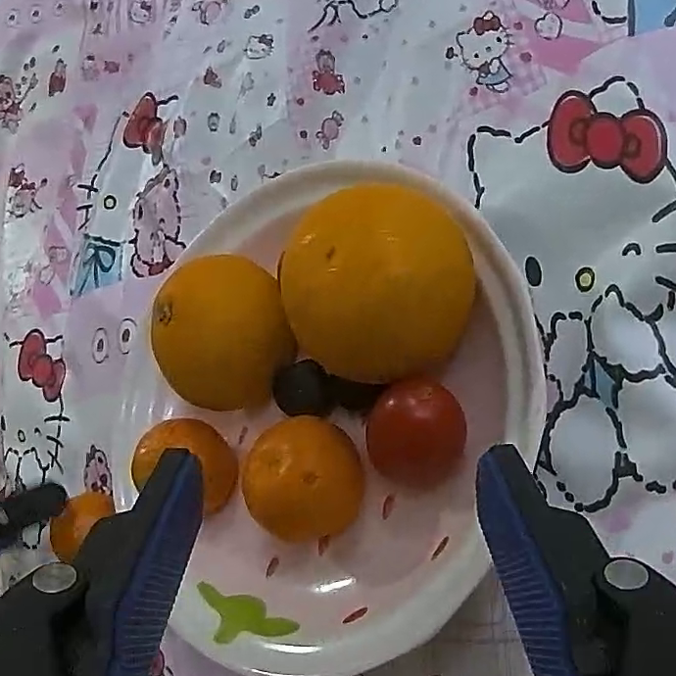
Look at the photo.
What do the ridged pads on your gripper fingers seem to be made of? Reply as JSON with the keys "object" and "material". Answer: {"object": "ridged gripper pads", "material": "rubber or flexible plastic"}
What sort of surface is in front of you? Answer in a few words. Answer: A cartoon-patterned tablecloth
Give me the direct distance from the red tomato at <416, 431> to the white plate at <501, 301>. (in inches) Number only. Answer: 2
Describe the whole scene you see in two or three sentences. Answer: A pale plate holds two larger orange-yellow fruits, two smaller orange ones, a shiny red tomato-like item and some small dark round items. It sits on a pink and white covering printed with cartoon cats wearing red bows, and another orange fruit is partly visible off the plate at the lower left. My two dark gripper fingers with bluish ridged pads reach in from the bottom of the view.
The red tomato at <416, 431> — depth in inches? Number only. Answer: 7
